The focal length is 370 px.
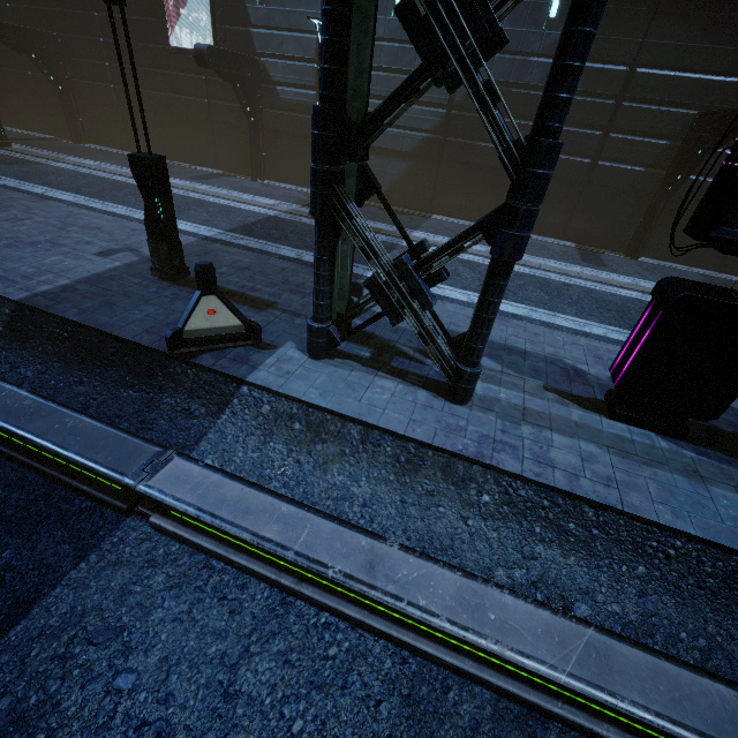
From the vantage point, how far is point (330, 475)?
18.0ft

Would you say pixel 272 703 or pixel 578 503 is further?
pixel 578 503

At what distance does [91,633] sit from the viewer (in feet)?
12.8

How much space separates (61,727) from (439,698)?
3.54 m

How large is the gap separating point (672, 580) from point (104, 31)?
29.1 metres

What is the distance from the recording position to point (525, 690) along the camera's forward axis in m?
3.77

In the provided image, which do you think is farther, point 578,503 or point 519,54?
point 519,54

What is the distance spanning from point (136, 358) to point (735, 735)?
8.64 metres

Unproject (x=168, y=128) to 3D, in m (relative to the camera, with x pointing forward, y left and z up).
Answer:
(19.97, 10.83, 13.01)

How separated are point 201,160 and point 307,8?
29.7 feet

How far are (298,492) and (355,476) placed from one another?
0.87m

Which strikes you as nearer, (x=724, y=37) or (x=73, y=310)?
(x=73, y=310)

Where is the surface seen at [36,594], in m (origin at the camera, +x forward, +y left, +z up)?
(4.12, 3.72, -2.52)

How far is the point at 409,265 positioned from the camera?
17.1 feet

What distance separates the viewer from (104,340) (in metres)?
6.58

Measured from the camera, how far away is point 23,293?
285 inches

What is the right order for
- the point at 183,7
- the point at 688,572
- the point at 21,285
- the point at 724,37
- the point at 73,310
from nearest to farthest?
the point at 688,572 < the point at 73,310 < the point at 21,285 < the point at 724,37 < the point at 183,7

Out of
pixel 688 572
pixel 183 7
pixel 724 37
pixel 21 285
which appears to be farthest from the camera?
pixel 183 7

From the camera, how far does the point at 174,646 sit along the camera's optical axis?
12.8 feet

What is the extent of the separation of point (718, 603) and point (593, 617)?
150cm

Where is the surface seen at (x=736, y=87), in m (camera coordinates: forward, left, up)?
(12.15, -12.09, 9.28)

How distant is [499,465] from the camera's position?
5043 mm

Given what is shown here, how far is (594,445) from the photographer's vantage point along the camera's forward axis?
5594 mm
